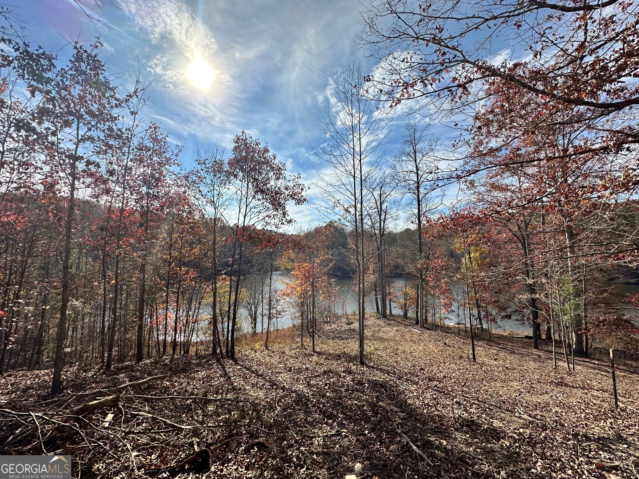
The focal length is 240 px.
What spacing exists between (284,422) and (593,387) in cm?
860

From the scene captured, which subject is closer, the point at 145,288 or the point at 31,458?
the point at 31,458

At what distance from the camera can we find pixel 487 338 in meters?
14.5

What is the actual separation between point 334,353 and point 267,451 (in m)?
6.67

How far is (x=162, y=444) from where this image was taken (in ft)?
11.4

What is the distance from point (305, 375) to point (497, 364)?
282 inches

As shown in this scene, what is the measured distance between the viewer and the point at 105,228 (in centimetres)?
859

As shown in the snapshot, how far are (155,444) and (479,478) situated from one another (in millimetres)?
4458

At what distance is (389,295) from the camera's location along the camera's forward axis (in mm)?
23531

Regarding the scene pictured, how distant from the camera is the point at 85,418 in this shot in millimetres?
3801

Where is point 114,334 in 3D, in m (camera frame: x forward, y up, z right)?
(8.33, -3.30, -7.16)

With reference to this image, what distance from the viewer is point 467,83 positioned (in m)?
3.55

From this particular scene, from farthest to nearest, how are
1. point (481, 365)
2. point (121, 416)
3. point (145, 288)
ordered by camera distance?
1. point (145, 288)
2. point (481, 365)
3. point (121, 416)

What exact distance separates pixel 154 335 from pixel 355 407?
1316 centimetres

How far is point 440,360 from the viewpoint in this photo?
9008mm

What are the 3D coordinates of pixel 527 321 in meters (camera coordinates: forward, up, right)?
(16.78, -5.74, 14.62)

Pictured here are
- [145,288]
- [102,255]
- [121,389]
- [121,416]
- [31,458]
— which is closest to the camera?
[31,458]

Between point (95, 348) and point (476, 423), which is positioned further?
point (95, 348)

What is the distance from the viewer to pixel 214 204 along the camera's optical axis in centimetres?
945

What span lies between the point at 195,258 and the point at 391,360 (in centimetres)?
1016

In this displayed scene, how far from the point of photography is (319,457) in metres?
3.53

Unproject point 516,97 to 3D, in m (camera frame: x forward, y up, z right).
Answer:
(4.15, 2.48, 3.43)

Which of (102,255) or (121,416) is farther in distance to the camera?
(102,255)
